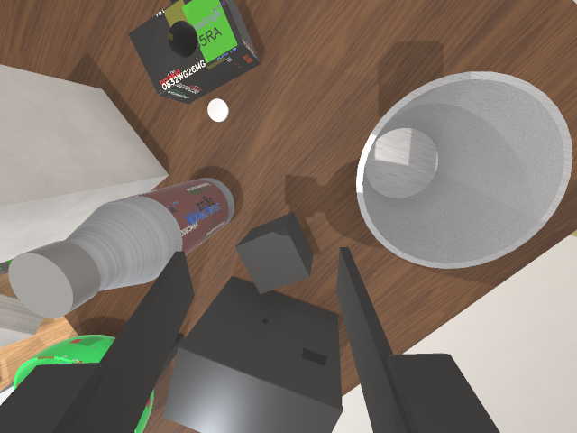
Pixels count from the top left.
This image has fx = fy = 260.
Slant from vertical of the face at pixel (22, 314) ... 0°
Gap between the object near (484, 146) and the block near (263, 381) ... 4.4 inches
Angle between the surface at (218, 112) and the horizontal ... 0°
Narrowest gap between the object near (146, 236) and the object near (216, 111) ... 2.0 inches
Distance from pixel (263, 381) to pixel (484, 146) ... 7.9 inches
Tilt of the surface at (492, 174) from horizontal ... 82°
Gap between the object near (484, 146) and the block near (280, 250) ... 2.4 inches
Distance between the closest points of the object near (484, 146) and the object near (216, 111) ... 4.7 inches
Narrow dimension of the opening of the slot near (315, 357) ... 0.4 inches
